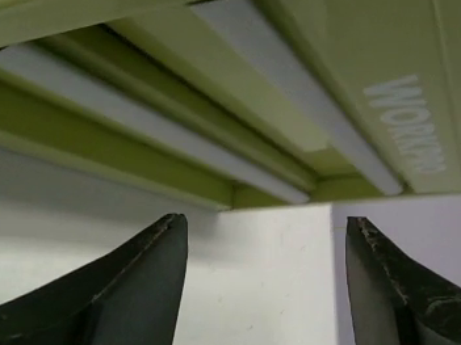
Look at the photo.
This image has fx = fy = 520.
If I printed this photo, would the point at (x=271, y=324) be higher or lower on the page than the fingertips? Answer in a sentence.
The point at (x=271, y=324) is lower in the photo.

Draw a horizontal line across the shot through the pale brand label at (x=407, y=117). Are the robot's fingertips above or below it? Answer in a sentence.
In the shot, the robot's fingertips are below the pale brand label at (x=407, y=117).

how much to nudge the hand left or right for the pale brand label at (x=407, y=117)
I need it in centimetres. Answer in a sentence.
The side offset from the fingertips to the pale brand label at (x=407, y=117) works out to 5 cm right.

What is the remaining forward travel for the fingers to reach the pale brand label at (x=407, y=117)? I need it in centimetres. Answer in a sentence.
Along the gripper's pointing direction, the pale brand label at (x=407, y=117) lies ahead of the fingertips by 5 cm.

